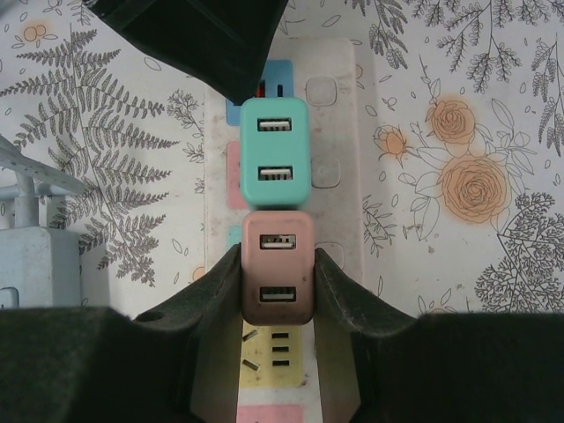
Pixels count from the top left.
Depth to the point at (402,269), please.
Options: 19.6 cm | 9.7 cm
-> 19.6 cm
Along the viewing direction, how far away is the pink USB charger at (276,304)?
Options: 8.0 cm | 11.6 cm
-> 11.6 cm
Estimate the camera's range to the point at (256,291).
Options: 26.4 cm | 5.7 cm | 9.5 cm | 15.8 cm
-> 9.5 cm
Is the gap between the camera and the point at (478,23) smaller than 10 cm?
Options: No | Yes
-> No
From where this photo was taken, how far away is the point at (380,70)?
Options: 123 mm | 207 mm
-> 207 mm
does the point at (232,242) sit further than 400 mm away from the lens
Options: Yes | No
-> No
